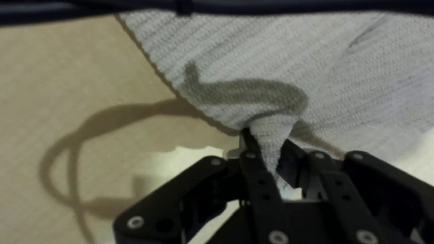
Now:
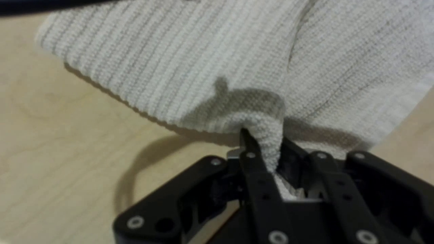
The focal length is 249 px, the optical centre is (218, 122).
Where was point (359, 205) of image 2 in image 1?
on the gripper
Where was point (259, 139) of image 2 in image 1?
moved
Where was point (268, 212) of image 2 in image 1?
on the gripper
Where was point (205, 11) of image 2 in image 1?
out of view
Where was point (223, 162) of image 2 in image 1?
on the gripper
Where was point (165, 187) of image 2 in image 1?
on the gripper
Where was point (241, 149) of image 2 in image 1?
on the gripper
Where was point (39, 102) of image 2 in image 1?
out of view
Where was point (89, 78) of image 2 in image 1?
out of view
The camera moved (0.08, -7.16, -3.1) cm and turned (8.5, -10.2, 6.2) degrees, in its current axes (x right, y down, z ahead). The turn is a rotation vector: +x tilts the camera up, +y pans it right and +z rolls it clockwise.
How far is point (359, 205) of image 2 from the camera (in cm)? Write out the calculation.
Match in image 1: it moves with the camera, so can't triangulate
Estimated depth ≈ 8.2 cm
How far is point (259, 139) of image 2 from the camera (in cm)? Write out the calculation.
Match in image 1: it moved, so can't triangulate
Estimated depth ≈ 15.0 cm
